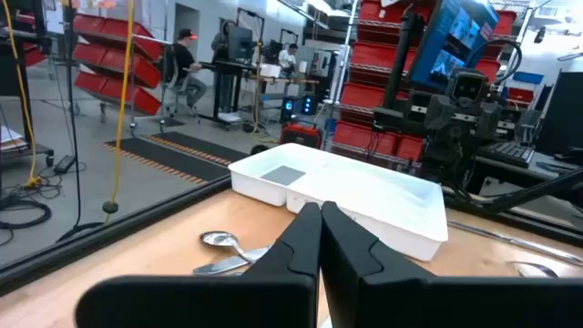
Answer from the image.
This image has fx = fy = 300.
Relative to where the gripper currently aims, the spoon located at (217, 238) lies 11.6cm to the left and 17.4cm down.
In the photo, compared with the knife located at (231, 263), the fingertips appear higher.
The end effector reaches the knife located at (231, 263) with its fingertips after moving 8.7cm to the left, 17.9cm down and 20.3cm forward.
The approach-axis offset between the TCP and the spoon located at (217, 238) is 25.0cm.
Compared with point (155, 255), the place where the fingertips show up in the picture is higher.
